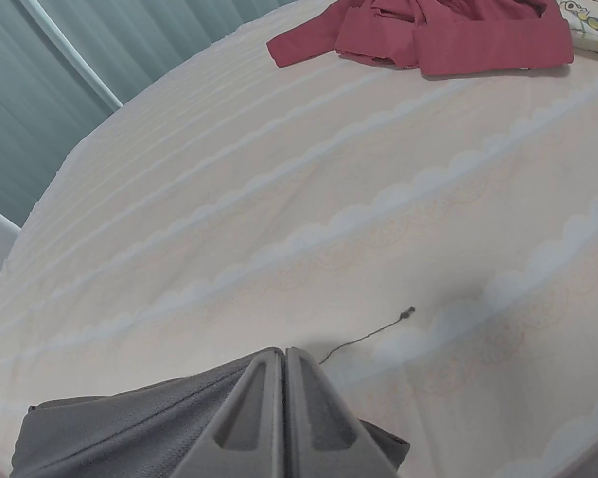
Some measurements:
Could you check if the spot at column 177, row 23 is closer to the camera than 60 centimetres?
no

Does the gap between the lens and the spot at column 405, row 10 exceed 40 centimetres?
no

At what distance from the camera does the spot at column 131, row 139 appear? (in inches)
18.0 inches

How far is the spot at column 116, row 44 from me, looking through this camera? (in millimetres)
880 millimetres

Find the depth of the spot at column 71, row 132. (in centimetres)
112.1 centimetres

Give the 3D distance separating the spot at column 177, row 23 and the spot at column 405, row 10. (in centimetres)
133.9 centimetres

